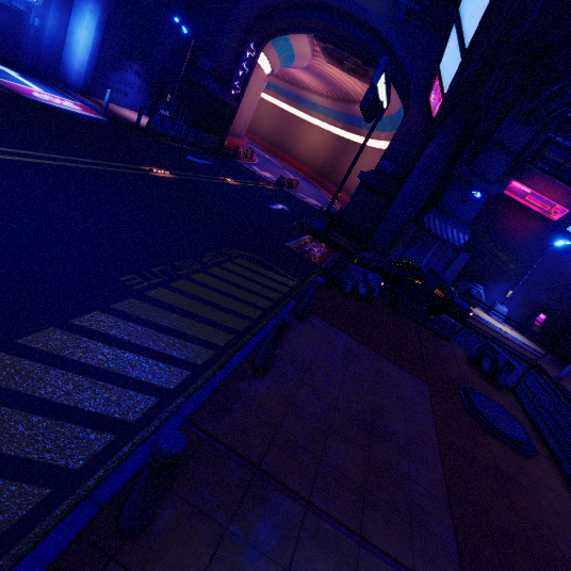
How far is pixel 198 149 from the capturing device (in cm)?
2471

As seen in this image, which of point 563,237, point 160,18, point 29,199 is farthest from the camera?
point 160,18

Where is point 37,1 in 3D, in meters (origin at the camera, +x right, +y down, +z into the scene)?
(-11.95, -13.78, 17.60)

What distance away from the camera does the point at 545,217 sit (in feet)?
67.4

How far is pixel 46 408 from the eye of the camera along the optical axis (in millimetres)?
3762

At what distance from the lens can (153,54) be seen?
2309cm

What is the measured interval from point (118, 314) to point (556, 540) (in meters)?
8.04

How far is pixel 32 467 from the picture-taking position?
323cm

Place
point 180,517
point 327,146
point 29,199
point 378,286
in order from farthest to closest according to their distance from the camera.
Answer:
1. point 327,146
2. point 378,286
3. point 29,199
4. point 180,517

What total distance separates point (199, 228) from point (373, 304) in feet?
20.8

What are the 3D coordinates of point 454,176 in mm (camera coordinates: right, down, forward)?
(10035, -6463, 19662)

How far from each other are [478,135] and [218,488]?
21.0 metres

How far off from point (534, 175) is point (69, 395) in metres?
24.4

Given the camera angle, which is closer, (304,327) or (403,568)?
(403,568)

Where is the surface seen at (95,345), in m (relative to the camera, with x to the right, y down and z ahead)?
(-2.57, 0.82, 4.81)

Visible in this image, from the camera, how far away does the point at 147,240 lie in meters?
8.37

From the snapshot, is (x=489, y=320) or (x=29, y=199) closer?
(x=29, y=199)

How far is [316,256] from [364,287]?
3512 millimetres

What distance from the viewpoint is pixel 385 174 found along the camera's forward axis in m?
22.0

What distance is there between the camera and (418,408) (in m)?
6.96

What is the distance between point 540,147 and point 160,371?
78.0ft

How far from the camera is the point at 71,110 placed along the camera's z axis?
53.7 ft

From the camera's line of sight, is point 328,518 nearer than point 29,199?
Yes
